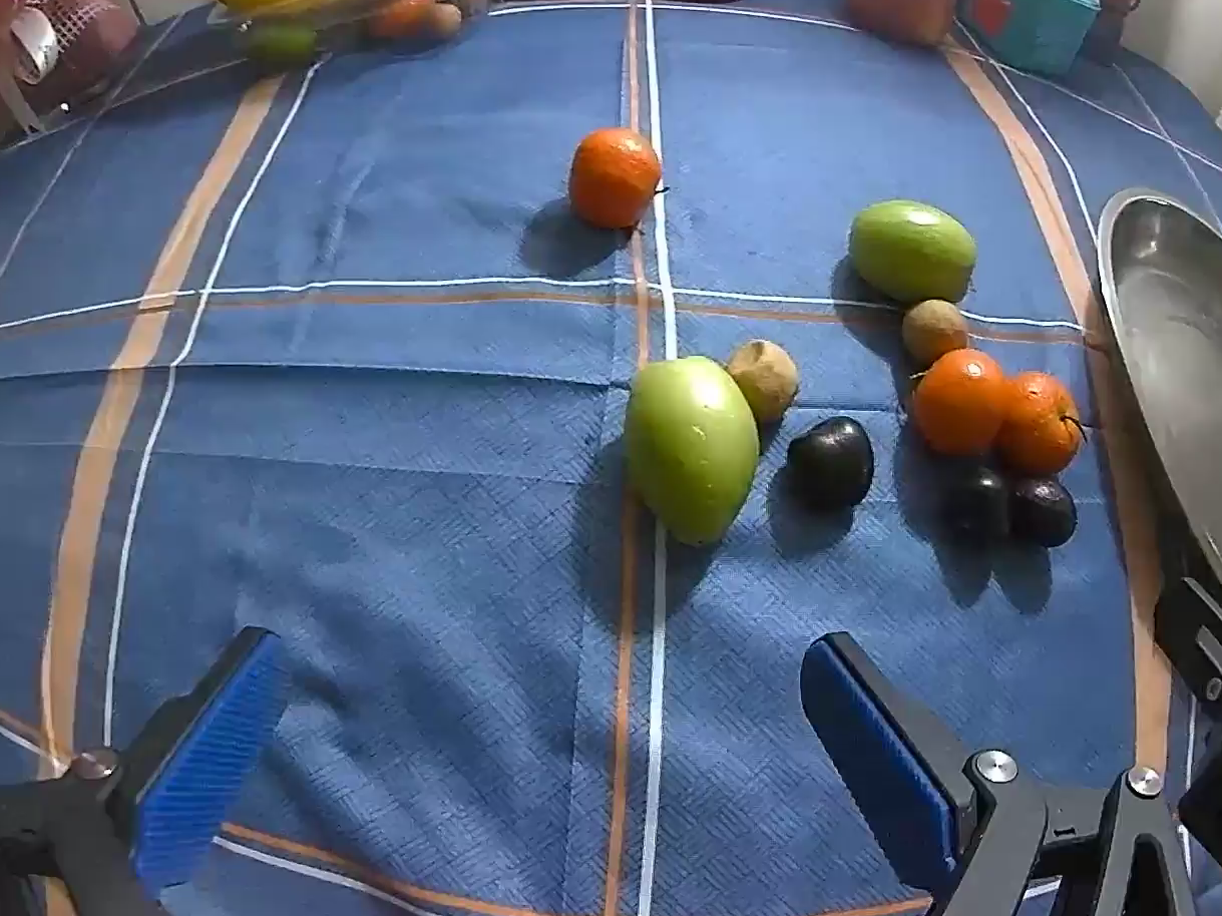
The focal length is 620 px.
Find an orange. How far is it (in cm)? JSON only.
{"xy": [616, 173], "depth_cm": 20.2}
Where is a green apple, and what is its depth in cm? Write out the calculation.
Position in the image: (688, 422)
Edges: (676, 360), (708, 542)
Apparent span = √((708 − 676)² + (542 − 360)²) = 185 px
Physical span ≈ 5.1 cm
Depth = focal length × physical span / apparent span = 620 × 5.1 / 185 = 17.1 cm
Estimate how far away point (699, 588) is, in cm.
17.3
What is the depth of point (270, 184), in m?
0.27
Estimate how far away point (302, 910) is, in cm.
14.5
